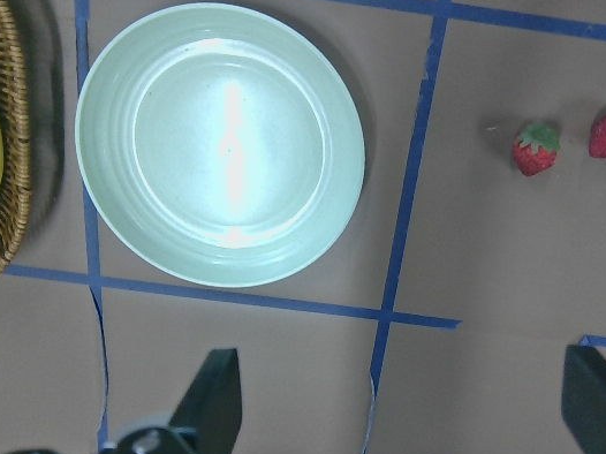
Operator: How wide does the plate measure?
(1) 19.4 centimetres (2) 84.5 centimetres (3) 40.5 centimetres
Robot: 1
